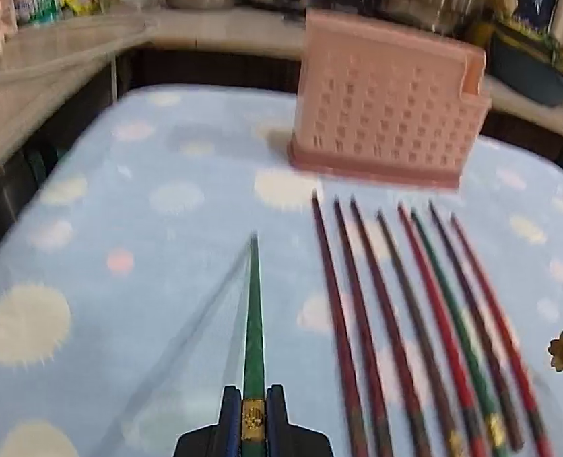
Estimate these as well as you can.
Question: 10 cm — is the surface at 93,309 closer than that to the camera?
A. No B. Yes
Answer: A

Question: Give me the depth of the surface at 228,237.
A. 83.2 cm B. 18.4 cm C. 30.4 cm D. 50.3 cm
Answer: C

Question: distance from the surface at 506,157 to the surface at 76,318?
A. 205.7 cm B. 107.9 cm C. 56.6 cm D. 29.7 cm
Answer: C

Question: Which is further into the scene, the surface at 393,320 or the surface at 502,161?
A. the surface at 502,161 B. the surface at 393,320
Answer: A

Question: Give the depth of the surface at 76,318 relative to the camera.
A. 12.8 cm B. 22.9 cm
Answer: B

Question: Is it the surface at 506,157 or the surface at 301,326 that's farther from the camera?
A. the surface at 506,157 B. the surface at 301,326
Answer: A

